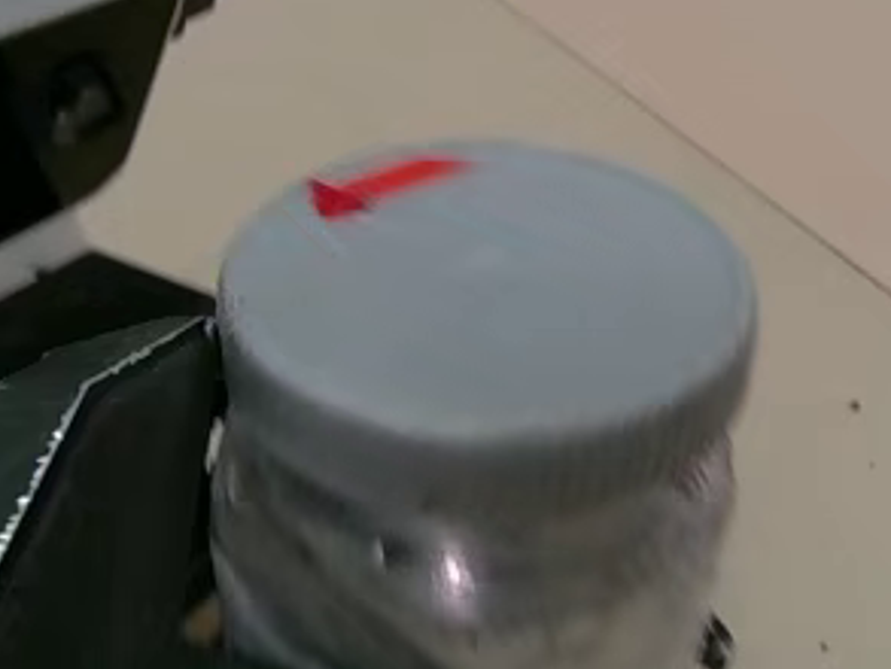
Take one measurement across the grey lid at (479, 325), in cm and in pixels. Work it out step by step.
Real span ≈ 4.7 cm
Edge pixels: (223, 325), (752, 325)
Apparent span = 752 - 223 = 529 px
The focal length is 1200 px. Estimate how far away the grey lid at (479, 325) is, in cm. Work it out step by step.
Depth = focal length × real span / apparent span = 1200 × 4.7 / 529 = 10.7 cm
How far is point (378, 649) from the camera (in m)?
0.104
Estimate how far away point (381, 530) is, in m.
0.097
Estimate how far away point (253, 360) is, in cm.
10.2
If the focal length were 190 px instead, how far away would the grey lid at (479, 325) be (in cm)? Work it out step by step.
Depth = focal length × real span / apparent span = 190 × 4.7 / 529 = 1.7 cm
